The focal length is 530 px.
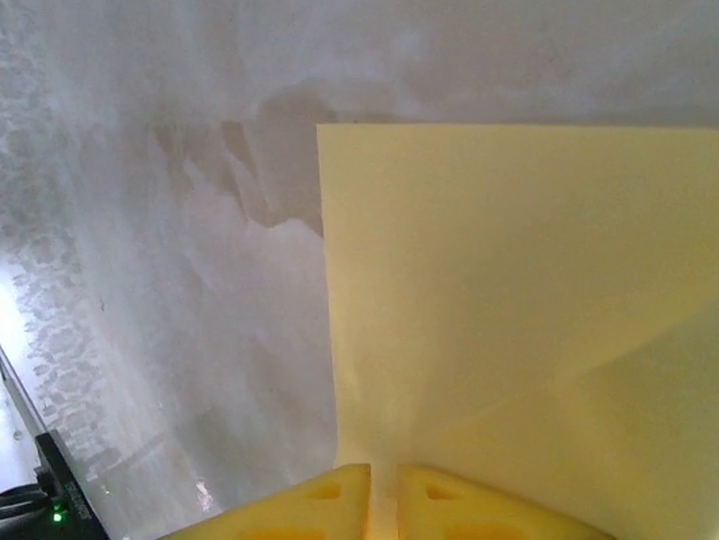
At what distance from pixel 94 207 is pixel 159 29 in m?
0.096

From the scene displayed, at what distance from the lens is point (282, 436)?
0.420 ft

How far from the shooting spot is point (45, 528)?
14.66 inches

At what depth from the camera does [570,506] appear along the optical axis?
0.224 ft

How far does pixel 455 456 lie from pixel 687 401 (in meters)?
0.038

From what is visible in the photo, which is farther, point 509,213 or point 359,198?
point 359,198

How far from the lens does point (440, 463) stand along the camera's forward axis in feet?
0.281

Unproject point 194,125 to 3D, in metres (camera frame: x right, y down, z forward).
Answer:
(-0.038, -0.033, 0.126)

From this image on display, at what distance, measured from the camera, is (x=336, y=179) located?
91 millimetres

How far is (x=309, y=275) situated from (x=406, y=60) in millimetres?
45

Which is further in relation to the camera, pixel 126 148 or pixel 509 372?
pixel 126 148

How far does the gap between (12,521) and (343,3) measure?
0.428 metres

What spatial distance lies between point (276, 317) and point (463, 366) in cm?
5.1

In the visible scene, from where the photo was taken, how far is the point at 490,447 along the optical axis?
0.077 meters

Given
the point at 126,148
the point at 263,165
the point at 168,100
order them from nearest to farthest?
the point at 263,165, the point at 168,100, the point at 126,148

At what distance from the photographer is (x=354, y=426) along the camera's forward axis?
10.2 centimetres

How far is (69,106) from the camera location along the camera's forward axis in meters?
0.196

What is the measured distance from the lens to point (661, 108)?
51mm

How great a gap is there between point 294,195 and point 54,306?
0.844 feet

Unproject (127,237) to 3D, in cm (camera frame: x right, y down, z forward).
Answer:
(-7.7, -1.1, 18.1)

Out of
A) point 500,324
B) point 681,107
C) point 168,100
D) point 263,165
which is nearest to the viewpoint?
point 681,107

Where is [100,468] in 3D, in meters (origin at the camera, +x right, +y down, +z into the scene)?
(-0.153, 0.118, 0.317)
